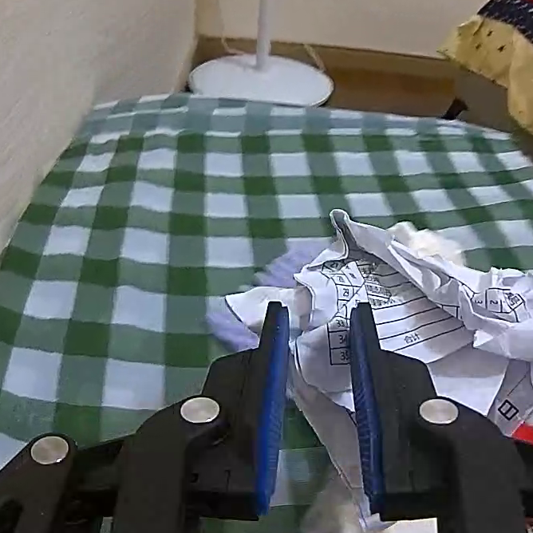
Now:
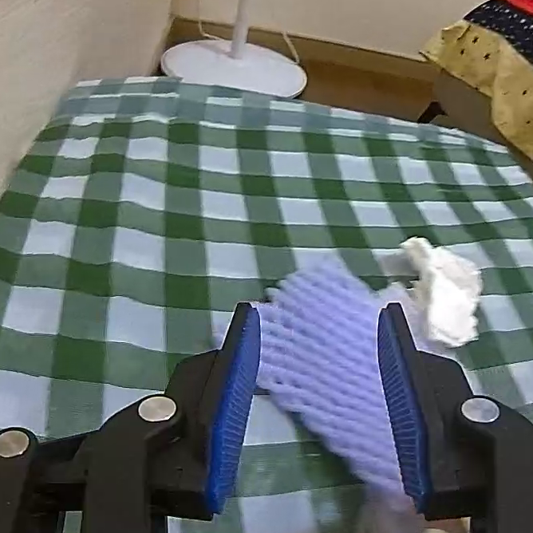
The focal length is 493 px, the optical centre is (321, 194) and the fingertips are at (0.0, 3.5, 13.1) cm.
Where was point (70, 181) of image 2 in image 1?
[88, 191]
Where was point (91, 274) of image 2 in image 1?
[102, 268]
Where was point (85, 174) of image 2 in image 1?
[101, 184]
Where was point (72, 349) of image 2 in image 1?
[82, 331]
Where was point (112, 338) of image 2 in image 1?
[117, 321]
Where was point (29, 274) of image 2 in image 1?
[48, 270]
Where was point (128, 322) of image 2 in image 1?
[133, 307]
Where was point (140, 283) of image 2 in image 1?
[144, 274]
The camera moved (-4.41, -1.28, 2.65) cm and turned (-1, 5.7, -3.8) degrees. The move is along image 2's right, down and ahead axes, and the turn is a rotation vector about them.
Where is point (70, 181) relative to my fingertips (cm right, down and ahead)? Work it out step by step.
Same point in image 1: (88, 191)
Lens distortion: large, but it has little effect on this depth
Without the rotation = (88, 191) rotated by (1, -5.7, 3.8) degrees = (26, 164)
Disparity in x = 26 - 70 = -44 px
Pixels from centre = 26 - 321 = -295 px
Depth = (focal length · move right - pixels from centre · move ahead) / disparity = (493 · (-4.41) - (-295) · 2.65) / (-44) = (-2174.13 - (-781.75)) / (-44) = -1392.38 / (-44) = 31.6 cm
Right of the camera ≈ -17.7 cm
Down from the camera ≈ -0.9 cm
From the fingertips = (right, down, depth) - fingertips = (-17.7, -0.9, 31.6) - (0.0, 3.5, 13.1) = (-17.7, -4.4, 18.5) cm
Would the fingertips close on that exact spot? no
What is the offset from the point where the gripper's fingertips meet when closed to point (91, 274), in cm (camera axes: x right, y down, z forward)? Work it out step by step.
Same point in image 1: (102, 268)
Lens distortion: large, but it has little effect on this depth
Without the rotation = (102, 268) rotated by (1, -5.7, 3.8) degrees = (37, 246)
Disparity in x = 37 - 91 = -54 px
Pixels from centre = 37 - 321 = -284 px
Depth = (focal length · move right - pixels from centre · move ahead) / disparity = (493 · (-4.41) - (-284) · 2.65) / (-54) = (-2174.13 - (-752.6)) / (-54) = -1421.53 / (-54) = 26.3 cm
Right of the camera ≈ -13.4 cm
Down from the camera ≈ 4.7 cm
From the fingertips = (right, down, depth) - fingertips = (-13.4, 4.7, 26.3) - (0.0, 3.5, 13.1) = (-13.4, 1.2, 13.2) cm
Would the fingertips close on that exact spot? no
